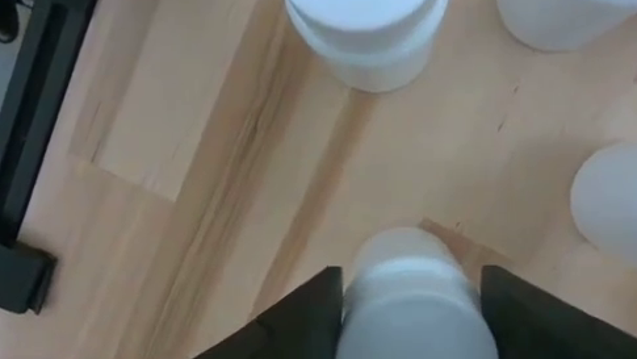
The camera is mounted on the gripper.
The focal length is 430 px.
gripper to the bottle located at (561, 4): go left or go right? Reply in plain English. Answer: Right, I think.
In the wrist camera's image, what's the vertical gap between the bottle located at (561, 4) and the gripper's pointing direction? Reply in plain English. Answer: 6.7 centimeters up in the wrist view.
